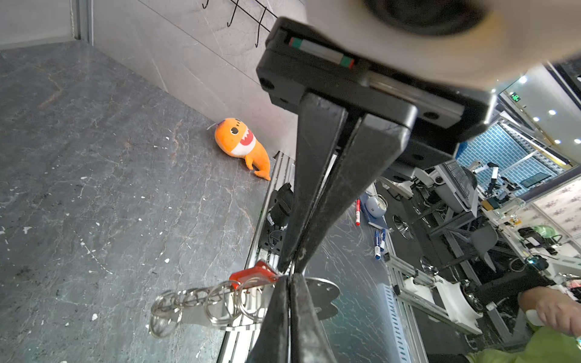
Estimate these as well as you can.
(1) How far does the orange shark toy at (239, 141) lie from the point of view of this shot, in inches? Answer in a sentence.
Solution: The orange shark toy at (239, 141) appears at a camera distance of 24.3 inches.
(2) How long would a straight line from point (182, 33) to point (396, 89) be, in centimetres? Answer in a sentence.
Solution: A straight line from point (182, 33) to point (396, 89) would be 78.1 centimetres long.
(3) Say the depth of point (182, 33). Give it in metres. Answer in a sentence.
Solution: From the lens, point (182, 33) is about 0.646 metres away.
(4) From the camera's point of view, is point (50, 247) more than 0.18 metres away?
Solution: Yes.
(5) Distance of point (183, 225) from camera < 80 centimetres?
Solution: Yes.
